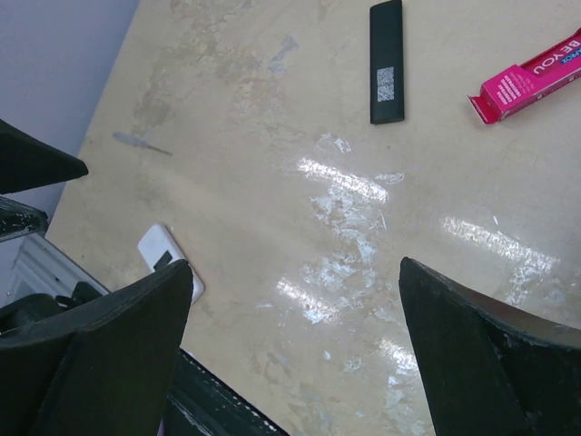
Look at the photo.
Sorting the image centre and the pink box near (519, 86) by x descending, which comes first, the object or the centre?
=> the object
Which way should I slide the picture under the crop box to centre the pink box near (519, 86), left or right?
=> left
